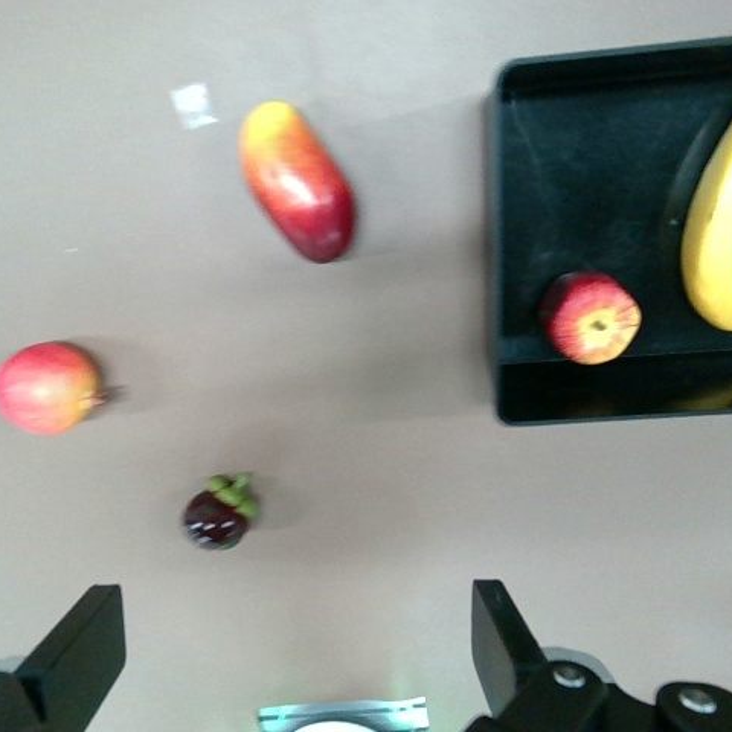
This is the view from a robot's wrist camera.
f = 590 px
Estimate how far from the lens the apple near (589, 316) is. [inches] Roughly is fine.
about 17 inches
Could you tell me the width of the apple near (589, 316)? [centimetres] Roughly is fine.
about 7 centimetres
